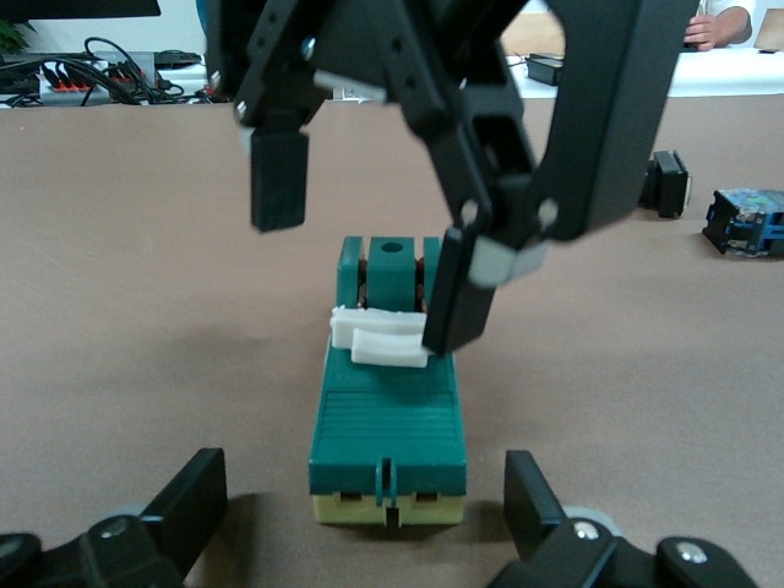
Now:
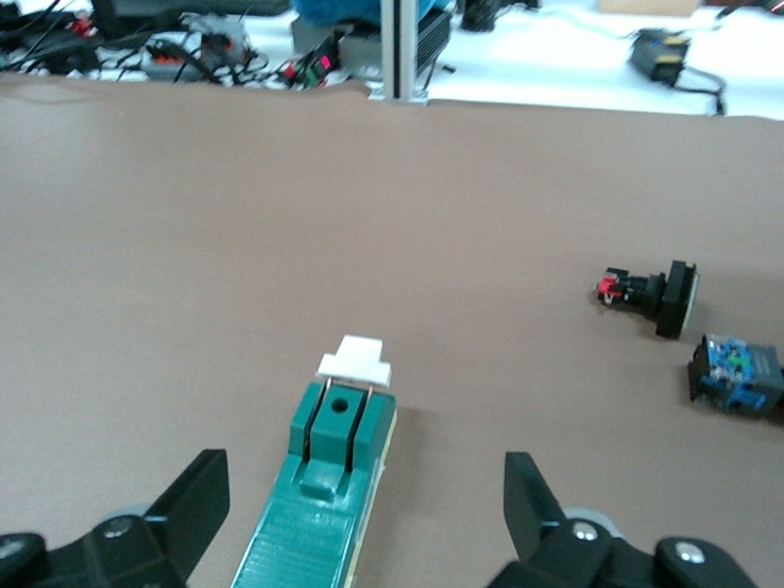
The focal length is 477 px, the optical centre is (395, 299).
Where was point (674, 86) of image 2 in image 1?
hidden
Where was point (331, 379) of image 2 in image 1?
[368, 235]
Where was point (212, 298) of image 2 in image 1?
[175, 242]
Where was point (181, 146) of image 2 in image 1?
[103, 144]
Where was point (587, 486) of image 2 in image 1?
[668, 326]
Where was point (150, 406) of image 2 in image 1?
[117, 337]
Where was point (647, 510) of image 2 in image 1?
[738, 334]
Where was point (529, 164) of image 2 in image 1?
hidden
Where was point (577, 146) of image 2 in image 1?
hidden
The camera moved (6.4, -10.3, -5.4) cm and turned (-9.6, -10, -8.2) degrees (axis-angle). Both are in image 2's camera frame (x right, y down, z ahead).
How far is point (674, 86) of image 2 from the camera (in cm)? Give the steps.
Match in image 1: hidden, so can't triangulate
Depth ≈ 72.4 cm
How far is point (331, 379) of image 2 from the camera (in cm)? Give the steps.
Match in image 1: (368, 235)
Lens distortion: small
With the camera's turn undone = (368, 235) rotated by (9.6, 10, 8.2) degrees = (468, 153)
Disparity in y = 153 - 379 = -226 px
Pixels from centre = 153 - 299 = -146 px
Depth = (focal length · move down - pixels from centre · move ahead) / disparity = (477 · (-10.3) - (-146) · (-5.4)) / (-226) = (-4913.1 - 788.4) / (-226) = -5701.5 / (-226) = 25.2 cm
